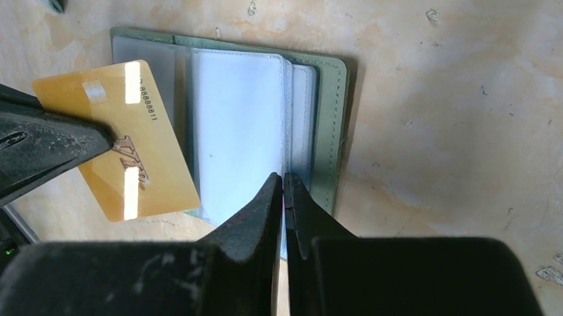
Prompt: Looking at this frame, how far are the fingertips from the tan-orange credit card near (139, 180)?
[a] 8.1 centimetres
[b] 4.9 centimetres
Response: a

